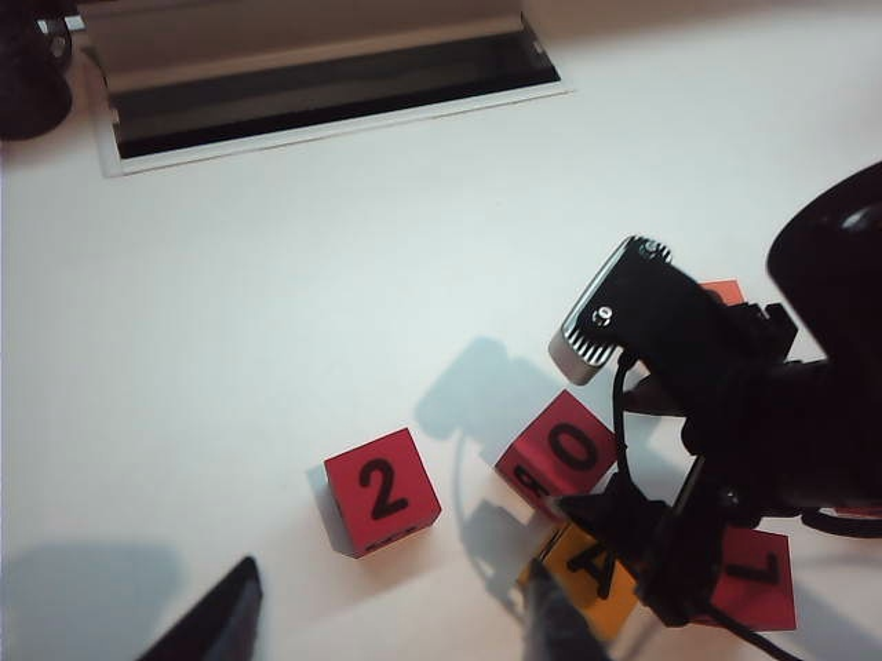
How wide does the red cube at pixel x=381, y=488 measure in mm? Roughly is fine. roughly 49 millimeters
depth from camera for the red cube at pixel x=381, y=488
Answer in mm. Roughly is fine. roughly 342 millimeters
